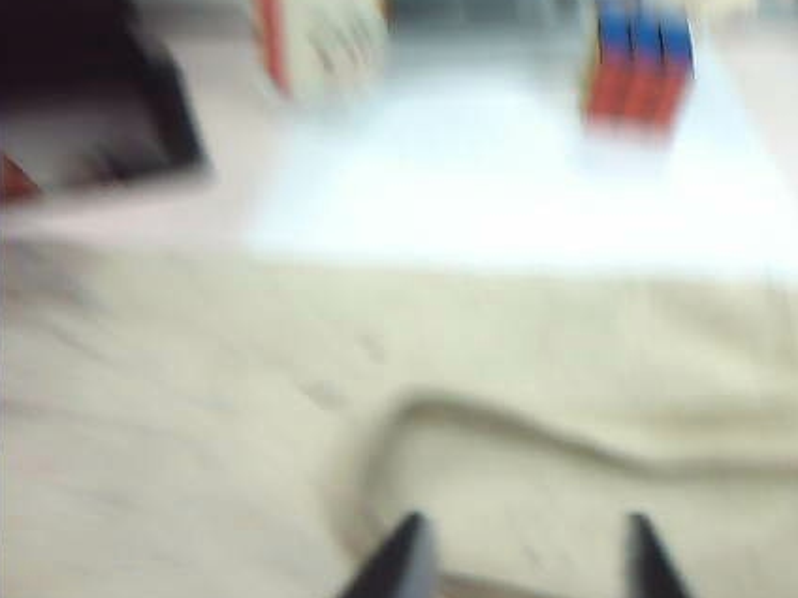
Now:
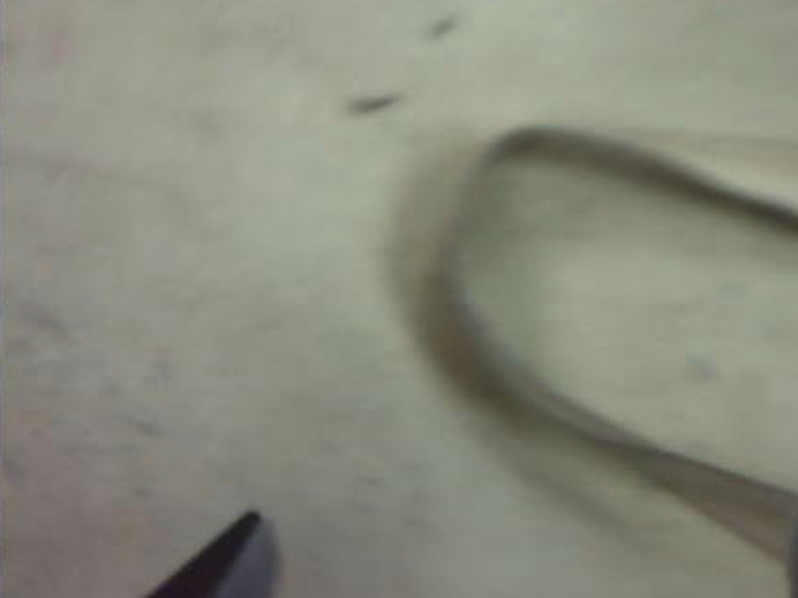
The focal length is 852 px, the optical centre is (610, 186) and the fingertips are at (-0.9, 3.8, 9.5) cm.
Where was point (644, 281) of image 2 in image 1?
[495, 496]
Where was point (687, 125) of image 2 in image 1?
[525, 396]
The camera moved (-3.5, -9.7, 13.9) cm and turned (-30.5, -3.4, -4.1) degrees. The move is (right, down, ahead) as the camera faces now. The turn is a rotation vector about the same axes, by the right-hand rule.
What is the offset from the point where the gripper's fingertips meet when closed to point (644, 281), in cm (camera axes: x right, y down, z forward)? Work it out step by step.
Match in image 1: (495, 496)
Lens distortion: small
Corrected for the turn = (495, 496) rotated by (30.5, 3.4, 4.1) degrees = (546, 21)
Parallax in y = 21 - 281 = -260 px
Pixels from centre = 21 - 186 = -165 px
Depth = (focal length * move down - pixels from centre * move ahead) / parallax = (852 * (-9.7) - (-165) * 13.9) / (-260) = (-8264.4 - (-2293.5)) / (-260) = -5970.9 / (-260) = 23.0 cm
Right of the camera = (x - centre x) * depth / focal length = (644 - 610) * 23.0 / 852 = 0.9 cm
Down from the camera = (y - centre y) * depth / focal length = (281 - 186) * 23.0 / 852 = 2.6 cm
Offset = (right, down, depth) - fingertips = (0.9, 2.6, 23.0) - (-0.9, 3.8, 9.5) = (1.8, -1.2, 13.5) cm
Would the fingertips close on that exact spot? no
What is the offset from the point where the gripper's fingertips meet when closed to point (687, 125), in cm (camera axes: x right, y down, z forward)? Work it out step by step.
Match in image 1: (525, 396)
Lens distortion: small
Corrected for the turn = (525, 396) rotated by (30.5, 3.4, 4.1) degrees = (578, -73)
Parallax in y = -73 - 125 = -198 px
Pixels from centre = -73 - 186 = -259 px
Depth = (focal length * move down - pixels from centre * move ahead) / parallax = (852 * (-9.7) - (-259) * 13.9) / (-198) = (-8264.4 - (-3600.1)) / (-198) = -4664.3 / (-198) = 23.6 cm
Right of the camera = (x - centre x) * depth / focal length = (687 - 610) * 23.6 / 852 = 2.1 cm
Down from the camera = (y - centre y) * depth / focal length = (125 - 186) * 23.6 / 852 = -1.7 cm
Offset = (right, down, depth) - fingertips = (2.1, -1.7, 23.6) - (-0.9, 3.8, 9.5) = (3.0, -5.5, 14.1) cm
Would the fingertips close on that exact spot? no
